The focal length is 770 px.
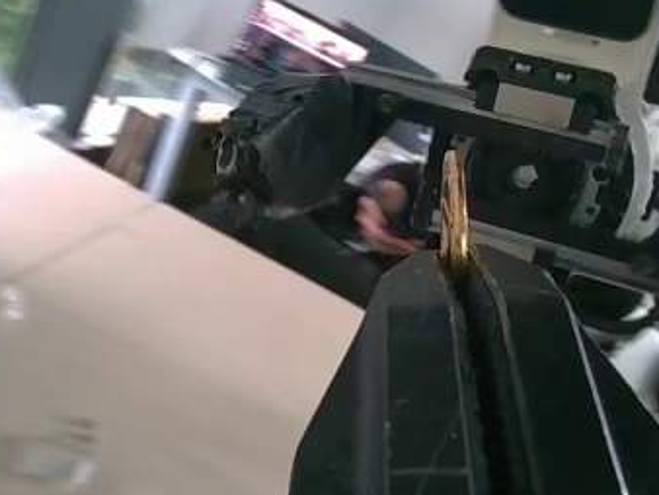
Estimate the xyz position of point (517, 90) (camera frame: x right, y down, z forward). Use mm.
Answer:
(45, -38, 182)

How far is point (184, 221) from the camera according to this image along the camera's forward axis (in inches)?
30.08

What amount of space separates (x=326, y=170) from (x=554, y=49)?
0.064 meters

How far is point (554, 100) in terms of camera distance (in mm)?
179

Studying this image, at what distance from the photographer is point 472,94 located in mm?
187

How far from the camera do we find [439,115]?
187 millimetres

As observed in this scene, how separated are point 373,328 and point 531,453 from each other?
2.0 centimetres

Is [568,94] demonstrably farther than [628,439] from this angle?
Yes

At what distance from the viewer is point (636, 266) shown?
0.610 feet

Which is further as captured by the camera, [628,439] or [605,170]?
[605,170]

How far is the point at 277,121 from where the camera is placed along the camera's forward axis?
0.165 meters

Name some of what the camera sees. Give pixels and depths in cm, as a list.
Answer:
- coin [455,215]: 10.6 cm

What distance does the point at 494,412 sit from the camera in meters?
0.066

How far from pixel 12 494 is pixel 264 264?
41.7cm

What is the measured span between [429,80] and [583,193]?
4.8 cm

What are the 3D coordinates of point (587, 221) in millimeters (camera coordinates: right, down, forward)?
(64, -7, 187)

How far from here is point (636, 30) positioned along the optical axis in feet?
0.579
